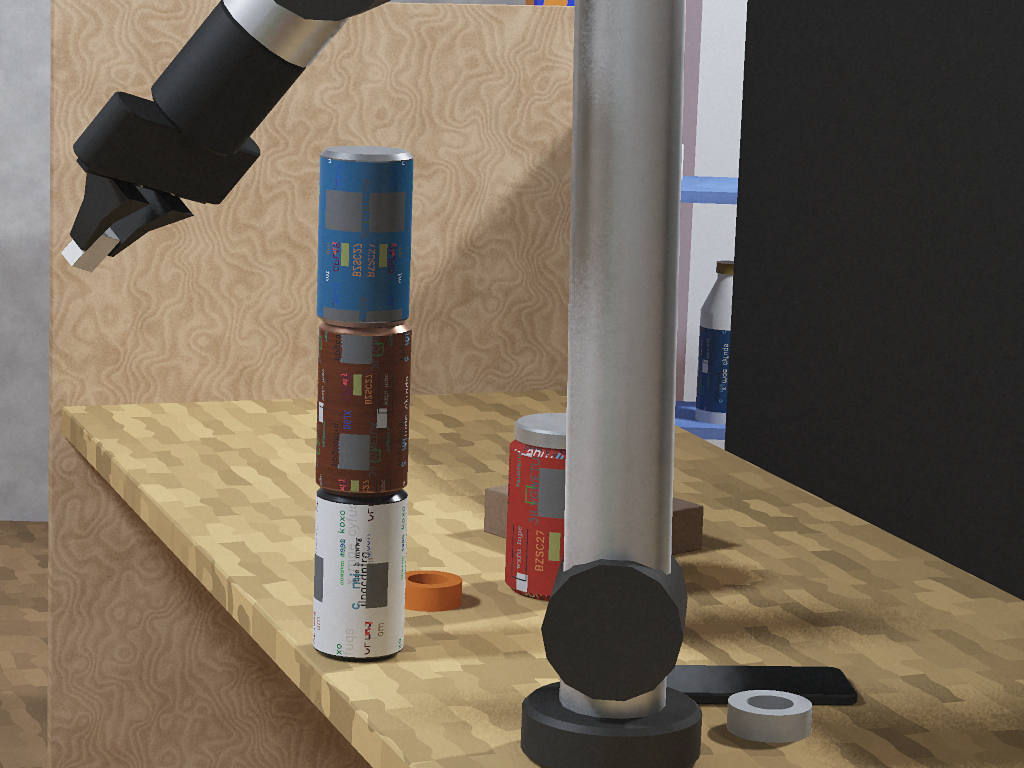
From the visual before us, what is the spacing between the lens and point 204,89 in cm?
167.2

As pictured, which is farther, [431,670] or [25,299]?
[25,299]

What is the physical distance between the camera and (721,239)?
398.3 centimetres

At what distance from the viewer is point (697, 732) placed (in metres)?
1.749

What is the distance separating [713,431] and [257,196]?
2.508 ft

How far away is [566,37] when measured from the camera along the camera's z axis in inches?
115.87

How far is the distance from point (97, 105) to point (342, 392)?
962 mm

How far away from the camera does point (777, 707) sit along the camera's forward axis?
6.065 feet

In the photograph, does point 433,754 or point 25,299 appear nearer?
point 433,754

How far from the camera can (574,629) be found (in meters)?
1.710

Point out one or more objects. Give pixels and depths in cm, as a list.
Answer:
- phone [773, 678]: 192.6 cm
- can [359, 576]: 194.1 cm

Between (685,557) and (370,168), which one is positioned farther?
(685,557)

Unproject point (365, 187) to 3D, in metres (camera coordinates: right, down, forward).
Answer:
(-0.102, -0.136, 1.888)

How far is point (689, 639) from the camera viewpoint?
80.59 inches

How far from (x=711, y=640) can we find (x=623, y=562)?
356 millimetres

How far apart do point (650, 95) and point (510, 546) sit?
58.3 centimetres

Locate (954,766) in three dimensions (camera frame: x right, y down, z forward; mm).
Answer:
(288, 249, 1773)

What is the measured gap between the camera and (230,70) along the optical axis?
5.469ft
